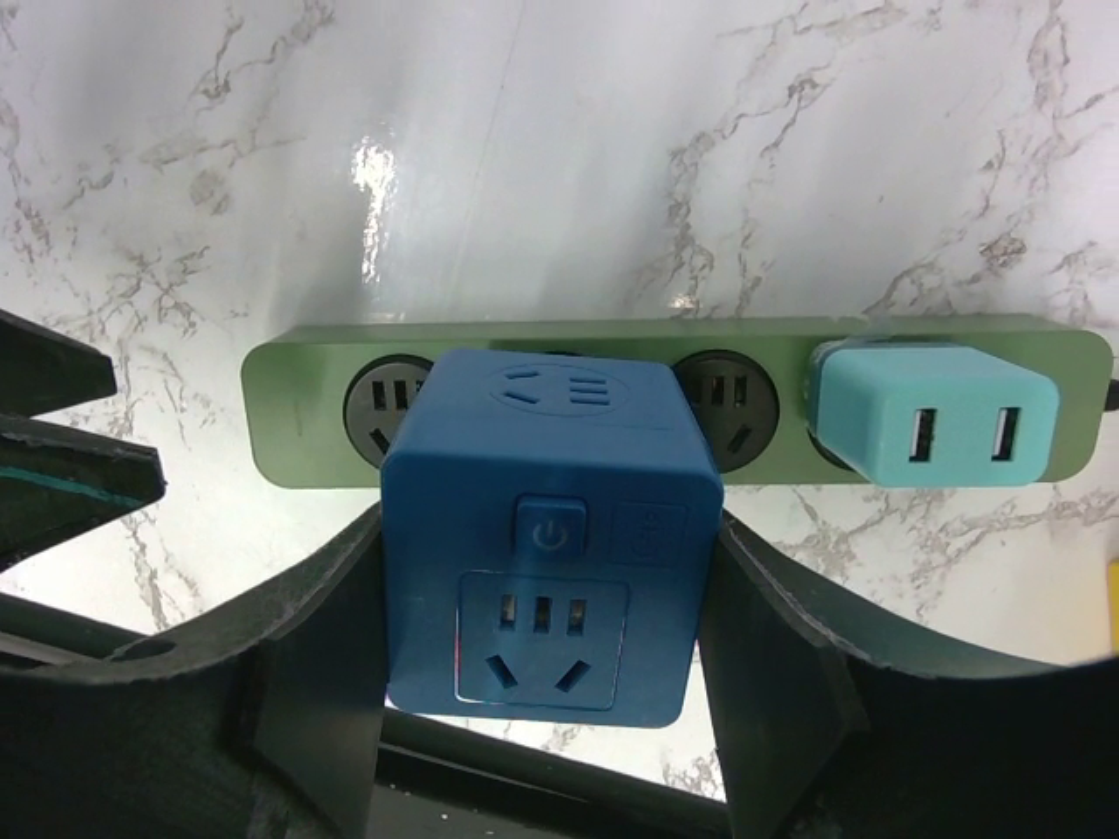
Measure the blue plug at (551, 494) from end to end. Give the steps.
True size: about 7.6 cm
Endpoints: (537, 718), (560, 359)
Size in pixels = sqrt((560 - 537)^2 + (718 - 359)^2) = 360 px
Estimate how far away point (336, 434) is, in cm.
20.2
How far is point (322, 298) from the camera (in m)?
0.220
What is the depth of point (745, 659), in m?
0.104
